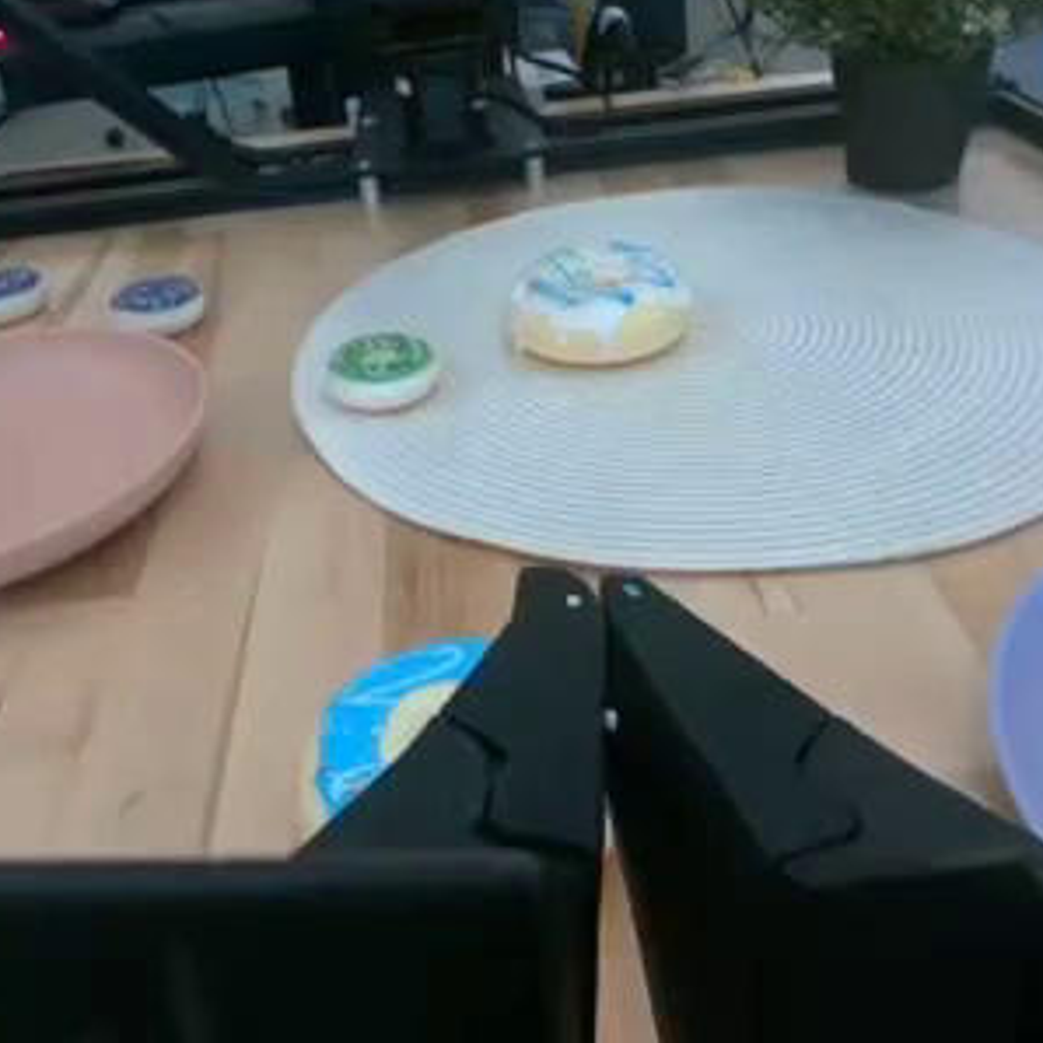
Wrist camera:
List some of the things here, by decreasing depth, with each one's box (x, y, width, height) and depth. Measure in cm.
- blue round package: [112, 273, 94, 63]; 59.4 cm
- round cheese package: [329, 332, 112, 81]; 49.4 cm
- blue round package: [304, 637, 186, 189]; 28.8 cm

